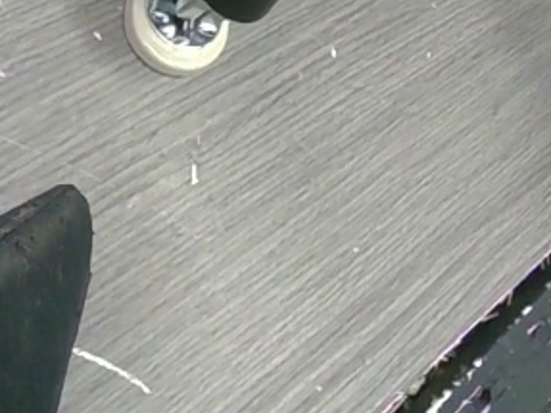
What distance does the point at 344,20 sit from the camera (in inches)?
13.02

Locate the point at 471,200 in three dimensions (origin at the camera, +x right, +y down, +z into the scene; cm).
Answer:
(8.5, -0.3, 35.4)

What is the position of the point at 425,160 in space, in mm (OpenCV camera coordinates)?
(63, -19, 343)

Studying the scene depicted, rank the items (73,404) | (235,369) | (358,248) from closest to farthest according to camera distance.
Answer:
(73,404) < (235,369) < (358,248)

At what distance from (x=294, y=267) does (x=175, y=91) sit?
77 millimetres

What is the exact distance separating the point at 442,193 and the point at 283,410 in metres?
0.111

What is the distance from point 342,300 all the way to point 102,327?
0.091 m

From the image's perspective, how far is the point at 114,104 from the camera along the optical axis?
0.281 m

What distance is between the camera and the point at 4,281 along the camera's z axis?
0.379ft

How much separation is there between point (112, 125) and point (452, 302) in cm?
15.7

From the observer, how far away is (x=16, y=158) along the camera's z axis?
0.264 m

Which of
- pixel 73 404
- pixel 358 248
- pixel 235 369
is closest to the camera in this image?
pixel 73 404

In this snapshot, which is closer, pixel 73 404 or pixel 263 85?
pixel 73 404

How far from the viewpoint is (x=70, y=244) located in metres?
0.141

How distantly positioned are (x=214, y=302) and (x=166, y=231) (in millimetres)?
30

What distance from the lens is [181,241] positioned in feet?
0.947

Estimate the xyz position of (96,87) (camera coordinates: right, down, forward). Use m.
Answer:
(-0.059, -0.040, 0.279)

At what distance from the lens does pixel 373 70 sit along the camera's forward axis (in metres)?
0.335

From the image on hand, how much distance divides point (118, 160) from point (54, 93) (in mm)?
30

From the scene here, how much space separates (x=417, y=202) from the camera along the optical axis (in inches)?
13.38

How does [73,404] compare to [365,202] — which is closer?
[73,404]

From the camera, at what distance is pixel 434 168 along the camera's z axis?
0.346 meters
